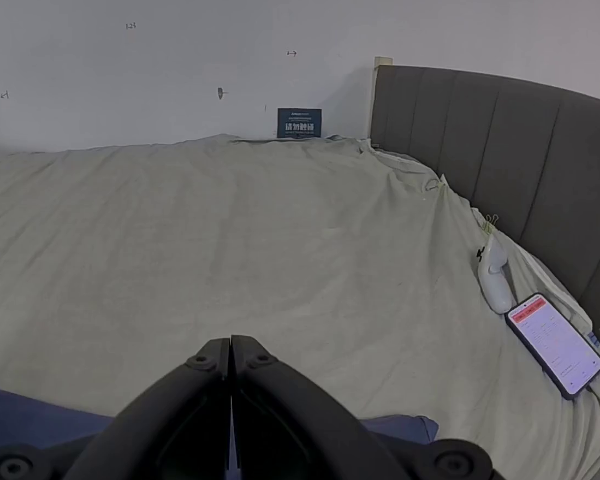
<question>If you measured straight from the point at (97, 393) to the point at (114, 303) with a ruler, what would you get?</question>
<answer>0.132 meters</answer>
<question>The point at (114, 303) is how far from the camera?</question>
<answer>0.340 meters</answer>
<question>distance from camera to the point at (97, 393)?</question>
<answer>0.238 meters</answer>
